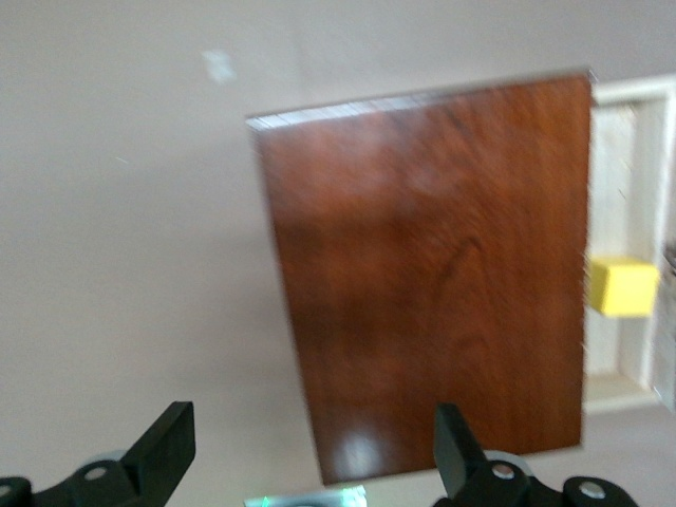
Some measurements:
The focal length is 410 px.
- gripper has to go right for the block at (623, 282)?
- Yes
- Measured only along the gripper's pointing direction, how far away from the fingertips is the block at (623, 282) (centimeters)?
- Roughly 23.4 centimeters
